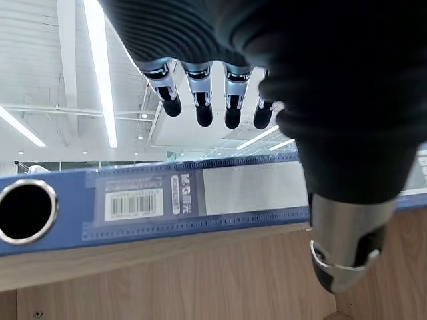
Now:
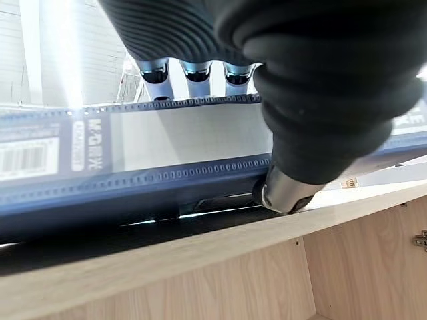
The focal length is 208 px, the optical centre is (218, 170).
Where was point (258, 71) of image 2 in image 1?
on the gripper
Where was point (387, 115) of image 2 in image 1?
on the gripper
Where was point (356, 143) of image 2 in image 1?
on the gripper
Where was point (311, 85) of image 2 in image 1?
on the gripper
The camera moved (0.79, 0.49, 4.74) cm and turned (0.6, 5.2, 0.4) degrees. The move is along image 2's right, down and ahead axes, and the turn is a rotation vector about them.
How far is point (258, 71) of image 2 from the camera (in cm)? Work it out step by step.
Same point in image 1: it moves with the camera, so can't triangulate
Depth ≈ 6.2 cm
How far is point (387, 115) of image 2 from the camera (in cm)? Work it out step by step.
Same point in image 1: it moves with the camera, so can't triangulate
Depth ≈ 5.6 cm
